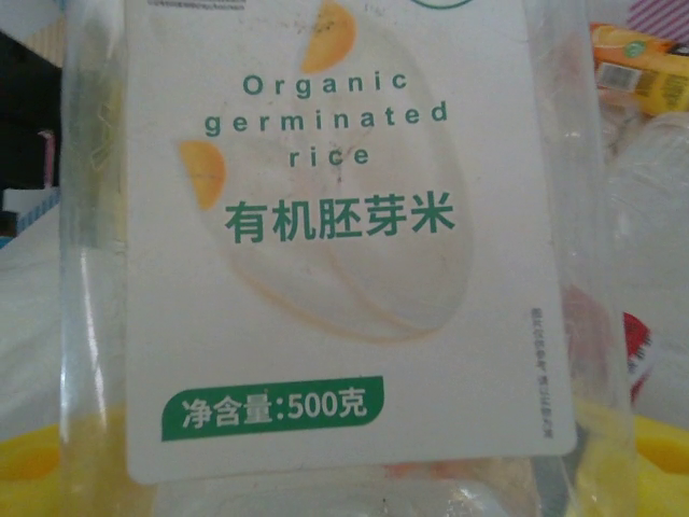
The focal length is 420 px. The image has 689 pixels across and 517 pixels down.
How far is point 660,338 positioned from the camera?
0.266m

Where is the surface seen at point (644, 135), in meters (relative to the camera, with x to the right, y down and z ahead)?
(0.228, -0.093, 0.313)

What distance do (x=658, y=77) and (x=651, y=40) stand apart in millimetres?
38

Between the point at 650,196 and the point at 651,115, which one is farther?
the point at 651,115

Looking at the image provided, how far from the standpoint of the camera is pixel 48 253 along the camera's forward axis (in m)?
0.520

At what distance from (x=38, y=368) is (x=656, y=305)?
52.1 centimetres

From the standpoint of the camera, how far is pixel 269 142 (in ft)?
0.203

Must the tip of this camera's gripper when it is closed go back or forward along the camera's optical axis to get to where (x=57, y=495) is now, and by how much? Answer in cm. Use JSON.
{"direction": "back", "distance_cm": 3.5}

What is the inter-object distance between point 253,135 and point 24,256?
0.608 metres

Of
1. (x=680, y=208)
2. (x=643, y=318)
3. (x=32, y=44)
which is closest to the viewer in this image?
(x=643, y=318)

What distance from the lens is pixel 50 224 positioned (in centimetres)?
56.2

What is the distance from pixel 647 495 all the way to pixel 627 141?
351mm

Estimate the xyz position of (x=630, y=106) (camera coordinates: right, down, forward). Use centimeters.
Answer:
(23.5, -12.4, 33.8)

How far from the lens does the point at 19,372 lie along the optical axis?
408 millimetres

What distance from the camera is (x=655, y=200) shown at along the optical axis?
29.4 centimetres

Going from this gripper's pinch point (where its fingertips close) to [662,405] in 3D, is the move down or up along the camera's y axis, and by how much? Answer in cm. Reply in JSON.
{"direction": "down", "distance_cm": 5.0}

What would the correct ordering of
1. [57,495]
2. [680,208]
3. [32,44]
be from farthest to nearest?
[32,44] → [680,208] → [57,495]

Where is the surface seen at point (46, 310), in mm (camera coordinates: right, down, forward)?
(-316, 55, 453)

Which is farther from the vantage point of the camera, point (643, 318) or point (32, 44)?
point (32, 44)

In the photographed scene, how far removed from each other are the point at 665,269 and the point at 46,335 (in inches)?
21.60

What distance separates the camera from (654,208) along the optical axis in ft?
0.970

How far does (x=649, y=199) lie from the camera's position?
293 mm

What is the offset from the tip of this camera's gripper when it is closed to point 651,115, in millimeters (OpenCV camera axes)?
(263, -157, 262)

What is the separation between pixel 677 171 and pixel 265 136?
342mm

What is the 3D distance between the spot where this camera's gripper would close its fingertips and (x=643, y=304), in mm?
277

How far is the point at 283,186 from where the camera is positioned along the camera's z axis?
0.200 ft

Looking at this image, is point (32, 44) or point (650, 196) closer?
point (650, 196)
